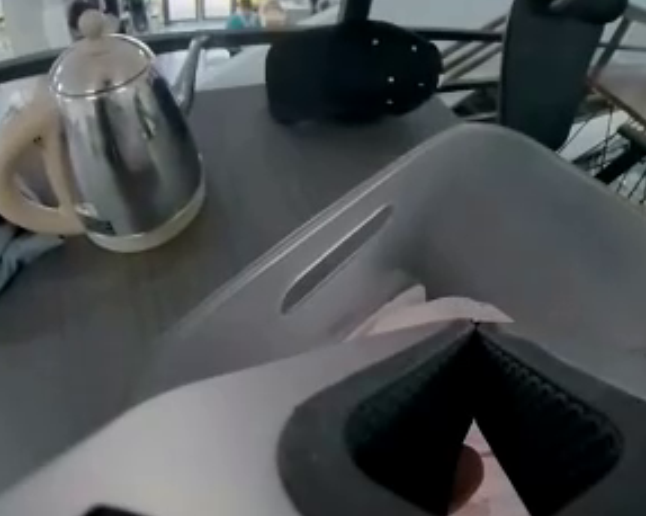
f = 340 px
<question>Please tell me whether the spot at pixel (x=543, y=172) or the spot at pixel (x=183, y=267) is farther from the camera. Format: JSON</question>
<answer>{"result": "spot at pixel (x=183, y=267)"}</answer>
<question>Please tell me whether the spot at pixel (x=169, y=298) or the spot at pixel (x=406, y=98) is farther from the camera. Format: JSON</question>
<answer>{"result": "spot at pixel (x=406, y=98)"}</answer>
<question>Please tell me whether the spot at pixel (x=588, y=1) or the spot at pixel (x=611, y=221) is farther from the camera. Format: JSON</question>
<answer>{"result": "spot at pixel (x=588, y=1)"}</answer>
